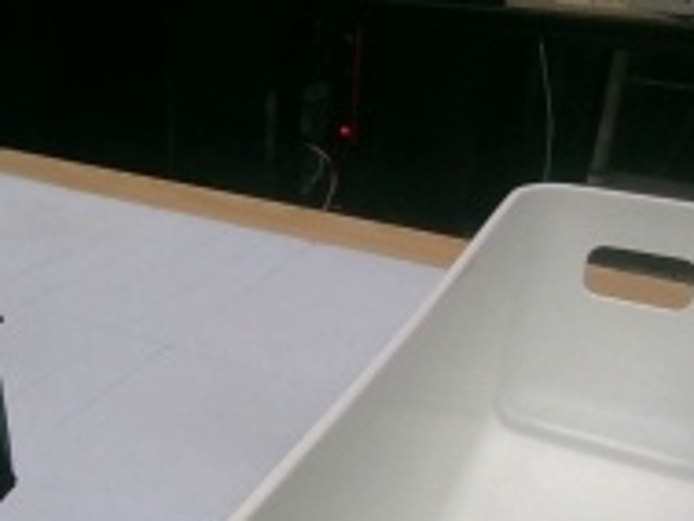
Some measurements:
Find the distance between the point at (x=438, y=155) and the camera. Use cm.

191.0 centimetres

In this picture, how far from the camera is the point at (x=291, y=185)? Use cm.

210.4 centimetres

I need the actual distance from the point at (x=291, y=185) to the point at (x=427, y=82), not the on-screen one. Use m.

0.450 metres

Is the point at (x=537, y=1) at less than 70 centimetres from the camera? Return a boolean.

false

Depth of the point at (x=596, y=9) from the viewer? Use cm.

120.3 centimetres

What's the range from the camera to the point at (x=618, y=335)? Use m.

0.320 metres

